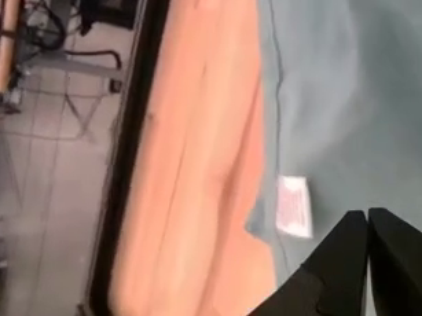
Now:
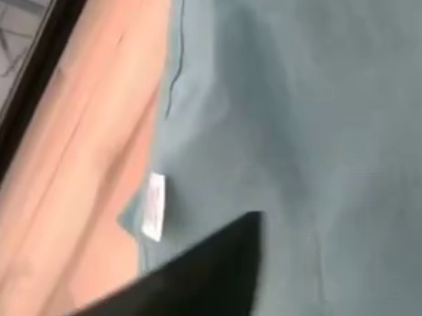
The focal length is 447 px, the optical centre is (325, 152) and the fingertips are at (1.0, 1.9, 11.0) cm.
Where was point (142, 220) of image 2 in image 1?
[276, 225]
